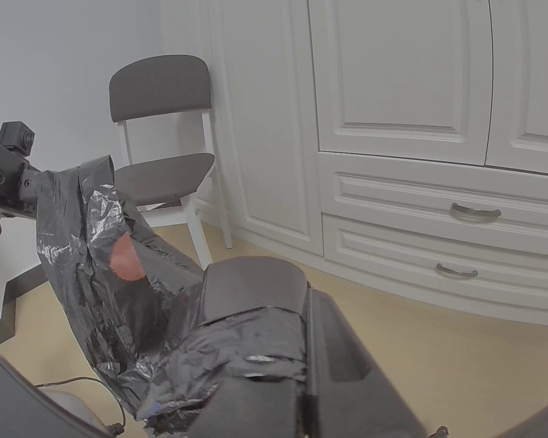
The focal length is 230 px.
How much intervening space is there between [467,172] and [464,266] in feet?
0.82

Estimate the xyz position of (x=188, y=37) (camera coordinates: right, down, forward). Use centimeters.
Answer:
(-36.0, -68.3, 68.4)

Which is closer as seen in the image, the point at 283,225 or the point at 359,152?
the point at 359,152

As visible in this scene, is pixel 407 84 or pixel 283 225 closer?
pixel 407 84

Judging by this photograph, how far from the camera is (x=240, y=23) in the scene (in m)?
0.52

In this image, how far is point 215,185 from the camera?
0.92 m

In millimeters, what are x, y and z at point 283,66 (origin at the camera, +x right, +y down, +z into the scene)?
(18, -396, 509)

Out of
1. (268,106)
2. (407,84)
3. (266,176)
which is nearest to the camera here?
(407,84)

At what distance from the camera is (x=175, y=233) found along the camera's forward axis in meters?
1.12

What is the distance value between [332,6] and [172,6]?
77.4 centimetres

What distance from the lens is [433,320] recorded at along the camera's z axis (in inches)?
20.89

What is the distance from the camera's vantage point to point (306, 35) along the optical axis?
1.402ft

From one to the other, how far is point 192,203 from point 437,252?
60.2cm

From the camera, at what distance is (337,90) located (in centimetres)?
45.5

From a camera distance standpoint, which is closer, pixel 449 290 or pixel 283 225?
pixel 449 290

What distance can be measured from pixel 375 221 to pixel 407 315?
299 mm

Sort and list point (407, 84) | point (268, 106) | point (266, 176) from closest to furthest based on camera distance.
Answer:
point (407, 84), point (268, 106), point (266, 176)

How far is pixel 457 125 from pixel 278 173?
51.2 centimetres

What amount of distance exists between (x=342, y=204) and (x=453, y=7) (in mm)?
529

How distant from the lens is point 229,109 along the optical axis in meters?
0.71

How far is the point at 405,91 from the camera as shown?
365mm

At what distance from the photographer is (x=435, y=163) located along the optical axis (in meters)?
0.39

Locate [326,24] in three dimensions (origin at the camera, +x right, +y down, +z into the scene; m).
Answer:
(0.112, -0.437, 0.386)
